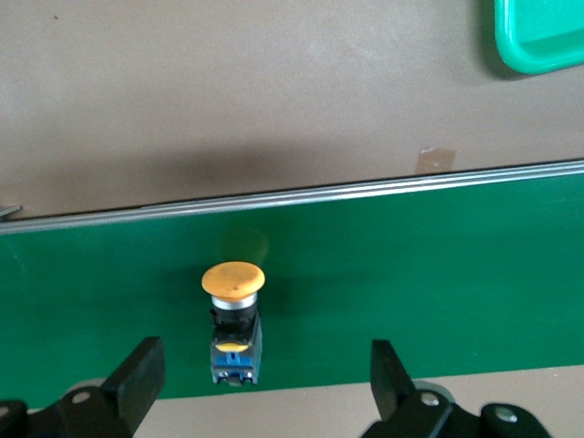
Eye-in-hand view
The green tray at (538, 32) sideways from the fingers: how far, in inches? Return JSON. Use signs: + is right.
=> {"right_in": 7.4}
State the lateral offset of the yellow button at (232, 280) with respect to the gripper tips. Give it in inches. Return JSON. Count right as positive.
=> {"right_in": -1.1}
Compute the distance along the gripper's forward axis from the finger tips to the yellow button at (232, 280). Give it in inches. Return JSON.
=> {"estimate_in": 2.4}
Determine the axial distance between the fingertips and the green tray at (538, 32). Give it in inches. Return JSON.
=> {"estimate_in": 4.3}
